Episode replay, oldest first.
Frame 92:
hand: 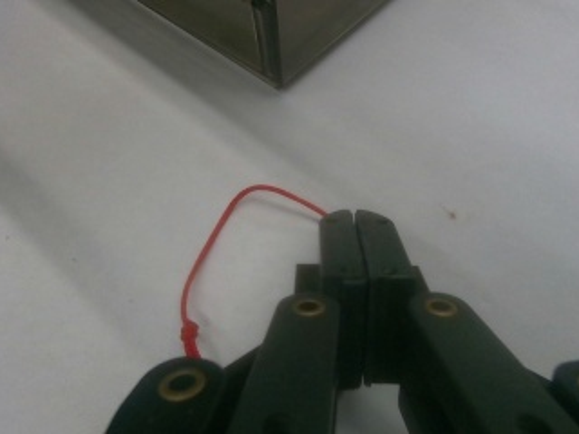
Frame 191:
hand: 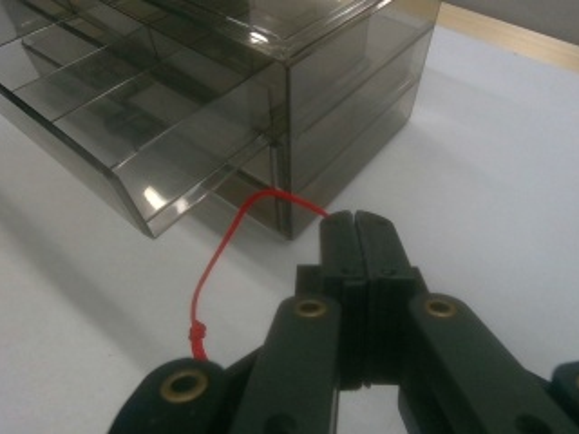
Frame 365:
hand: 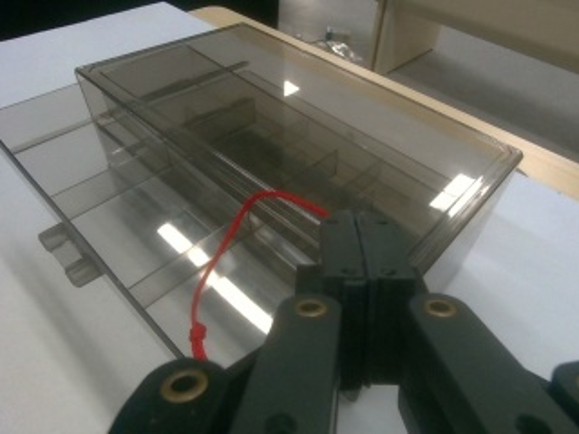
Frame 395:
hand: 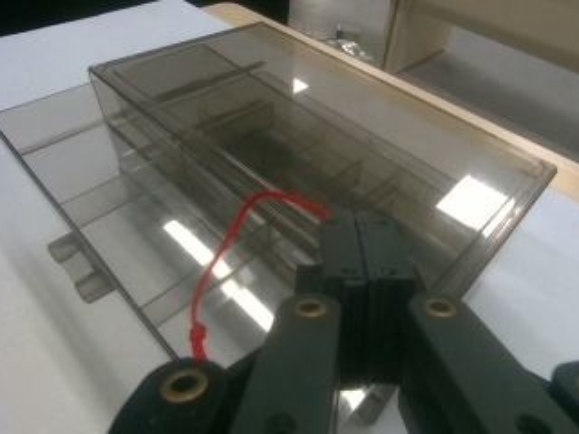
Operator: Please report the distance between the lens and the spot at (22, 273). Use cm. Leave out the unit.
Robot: 26.3
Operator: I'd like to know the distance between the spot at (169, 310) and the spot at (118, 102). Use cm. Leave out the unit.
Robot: 13.3
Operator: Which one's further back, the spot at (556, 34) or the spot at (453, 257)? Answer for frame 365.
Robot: spot at (556, 34)
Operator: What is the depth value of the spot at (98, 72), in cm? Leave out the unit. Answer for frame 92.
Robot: 15.8
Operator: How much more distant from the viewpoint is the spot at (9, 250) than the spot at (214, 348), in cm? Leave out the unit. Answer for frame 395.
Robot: 4.2
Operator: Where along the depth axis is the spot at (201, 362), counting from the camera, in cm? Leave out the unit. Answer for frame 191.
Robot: 6.1
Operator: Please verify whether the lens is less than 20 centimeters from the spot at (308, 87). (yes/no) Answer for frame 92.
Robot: Yes.
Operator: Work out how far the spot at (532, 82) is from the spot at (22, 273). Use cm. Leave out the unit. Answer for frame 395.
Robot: 226.7
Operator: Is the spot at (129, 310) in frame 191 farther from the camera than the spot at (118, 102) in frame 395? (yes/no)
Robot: No.
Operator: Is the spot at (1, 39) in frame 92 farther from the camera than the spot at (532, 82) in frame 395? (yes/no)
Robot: No.
